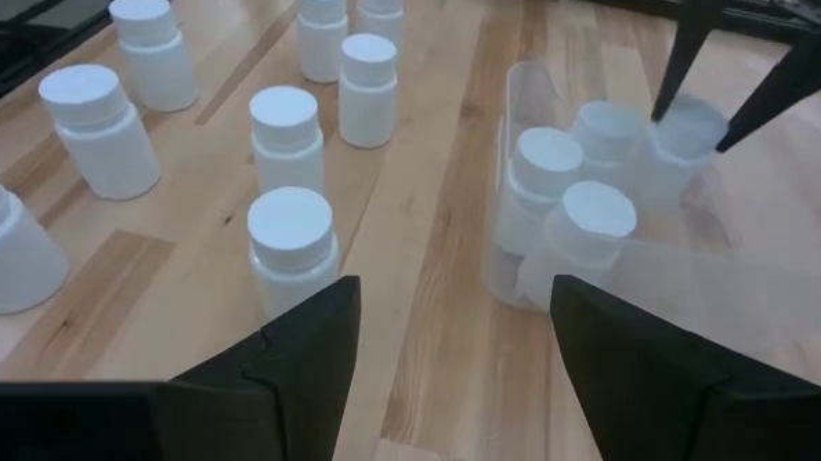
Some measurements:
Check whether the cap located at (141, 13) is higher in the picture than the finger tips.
Yes
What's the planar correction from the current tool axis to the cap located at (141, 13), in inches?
Left: 7.2 in and up: 3.1 in
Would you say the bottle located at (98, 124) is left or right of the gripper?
Left
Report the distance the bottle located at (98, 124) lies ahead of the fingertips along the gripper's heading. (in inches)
5.5 in
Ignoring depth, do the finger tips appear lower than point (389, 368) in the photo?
No
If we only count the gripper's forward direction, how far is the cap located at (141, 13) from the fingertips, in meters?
0.214 m
